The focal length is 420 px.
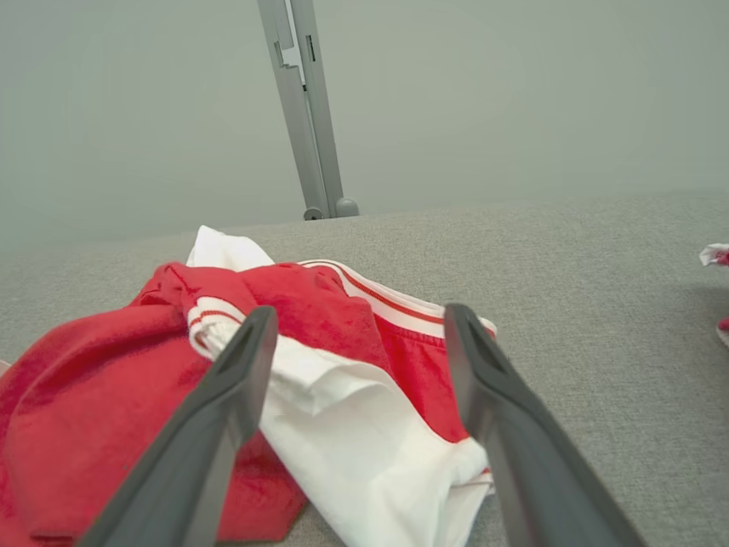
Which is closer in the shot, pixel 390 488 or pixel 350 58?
pixel 390 488

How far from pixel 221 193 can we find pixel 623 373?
674 millimetres

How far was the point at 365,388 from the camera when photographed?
16.7 centimetres

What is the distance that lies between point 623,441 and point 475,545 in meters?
0.087

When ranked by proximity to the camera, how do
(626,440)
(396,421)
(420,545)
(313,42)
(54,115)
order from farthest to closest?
1. (54,115)
2. (313,42)
3. (626,440)
4. (396,421)
5. (420,545)

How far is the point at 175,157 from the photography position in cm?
70.5

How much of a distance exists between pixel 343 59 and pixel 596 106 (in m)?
0.386

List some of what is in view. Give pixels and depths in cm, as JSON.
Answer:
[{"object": "grey metal post", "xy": [302, 99], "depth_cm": 65.4}, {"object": "pale wall", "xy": [566, 82], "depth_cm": 62.9}]

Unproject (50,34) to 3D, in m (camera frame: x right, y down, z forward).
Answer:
(-0.472, -0.361, 0.601)

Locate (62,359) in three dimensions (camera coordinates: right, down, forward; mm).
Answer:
(-143, 41, 189)

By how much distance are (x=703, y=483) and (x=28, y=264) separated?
1.884ft

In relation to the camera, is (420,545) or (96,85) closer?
(420,545)

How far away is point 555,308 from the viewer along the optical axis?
0.904ft

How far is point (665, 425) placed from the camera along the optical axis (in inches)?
7.98

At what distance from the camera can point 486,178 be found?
2.363ft

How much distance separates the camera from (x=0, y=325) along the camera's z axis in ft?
1.082

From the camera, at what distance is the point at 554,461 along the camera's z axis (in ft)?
0.222

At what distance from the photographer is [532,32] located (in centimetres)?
59.5
